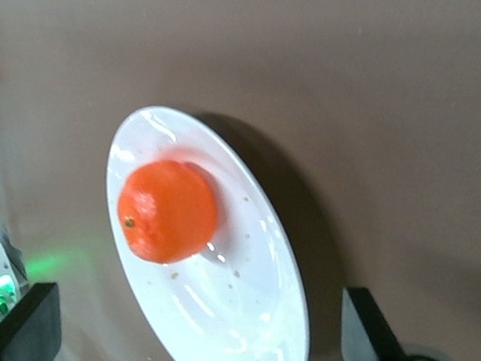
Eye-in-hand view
If a curtain were drawn across the photo starting from the right edge, would the orange at (166, 203) be hidden before the centre is? -> no
To drag the orange at (166, 203) away from the centre of the photo, which way should it be pulled, right or left? -> left
